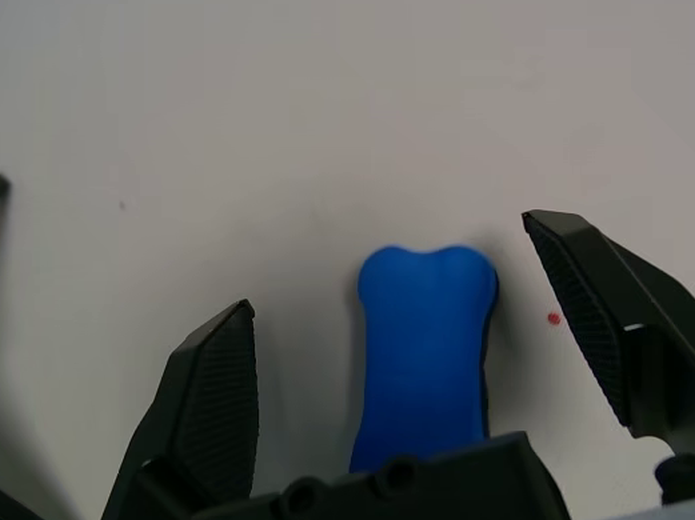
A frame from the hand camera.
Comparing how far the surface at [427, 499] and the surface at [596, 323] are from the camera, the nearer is the surface at [427, 499].
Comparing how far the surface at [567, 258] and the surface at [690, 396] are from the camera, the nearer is the surface at [690, 396].
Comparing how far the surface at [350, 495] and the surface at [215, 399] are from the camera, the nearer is the surface at [350, 495].
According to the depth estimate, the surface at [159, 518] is 83 mm from the camera.
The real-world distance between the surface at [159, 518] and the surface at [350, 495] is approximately 36 mm.
